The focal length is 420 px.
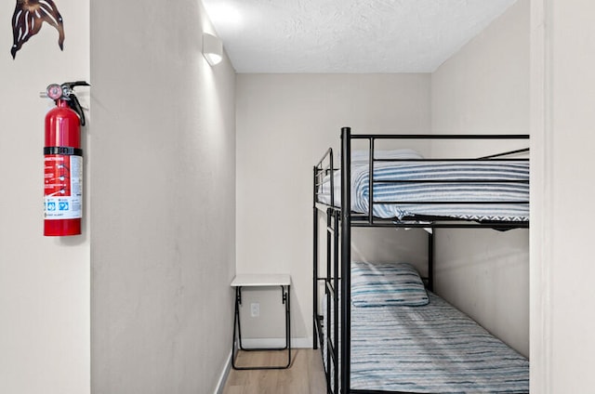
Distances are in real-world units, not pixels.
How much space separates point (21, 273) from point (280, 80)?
2.92 m

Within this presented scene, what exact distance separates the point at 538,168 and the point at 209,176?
2011mm

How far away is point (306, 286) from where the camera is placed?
12.0ft

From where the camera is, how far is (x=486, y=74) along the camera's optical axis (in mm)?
2660

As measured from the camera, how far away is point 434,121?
359cm

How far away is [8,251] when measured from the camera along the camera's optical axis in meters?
1.03

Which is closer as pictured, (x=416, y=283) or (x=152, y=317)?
(x=152, y=317)

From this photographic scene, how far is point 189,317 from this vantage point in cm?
198

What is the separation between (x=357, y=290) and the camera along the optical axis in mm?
3287

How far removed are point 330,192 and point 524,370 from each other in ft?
4.28

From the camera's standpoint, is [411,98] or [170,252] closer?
[170,252]

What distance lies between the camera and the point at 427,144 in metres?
3.74

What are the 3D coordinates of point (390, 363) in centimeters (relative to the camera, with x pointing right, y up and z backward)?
(47, -84, -212)

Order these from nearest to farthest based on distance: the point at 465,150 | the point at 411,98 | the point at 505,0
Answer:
the point at 505,0 < the point at 465,150 < the point at 411,98

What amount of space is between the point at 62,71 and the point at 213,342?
195 centimetres

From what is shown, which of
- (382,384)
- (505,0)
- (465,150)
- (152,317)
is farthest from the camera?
(465,150)

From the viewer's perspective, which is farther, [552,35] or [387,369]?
[387,369]

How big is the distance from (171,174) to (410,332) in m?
1.78

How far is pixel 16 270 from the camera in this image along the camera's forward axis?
103cm

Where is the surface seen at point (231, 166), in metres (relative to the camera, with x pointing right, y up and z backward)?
(-0.53, 0.24, -3.40)

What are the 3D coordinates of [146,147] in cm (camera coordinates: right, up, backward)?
(-51, 17, -142)

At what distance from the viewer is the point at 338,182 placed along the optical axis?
2189 millimetres

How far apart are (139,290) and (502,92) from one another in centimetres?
222
